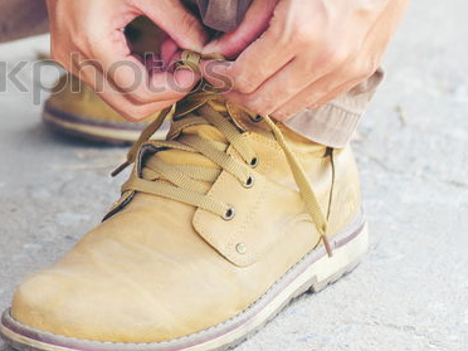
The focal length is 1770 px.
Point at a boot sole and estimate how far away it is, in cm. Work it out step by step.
Pixel: (205, 339)
Opposite edges: (11, 346), (366, 250)
Apparent size = sqrt((366 - 11)**2 + (346 - 250)**2) = 368 px
Real size ~ 23.4 cm
Depth = focal length * real size / apparent size = 1770 * 23.4 / 368 = 112.5 cm
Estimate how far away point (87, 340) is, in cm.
109.5
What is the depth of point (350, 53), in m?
1.064
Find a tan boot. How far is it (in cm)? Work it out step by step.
Pixel: (195, 245)
Opposite edges: (19, 349), (349, 152)
Apparent size = sqrt((349 - 19)**2 + (349 - 152)**2) = 384 px
Real size ~ 25.1 cm
Depth = focal length * real size / apparent size = 1770 * 25.1 / 384 = 115.7 cm
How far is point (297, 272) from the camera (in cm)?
118.4
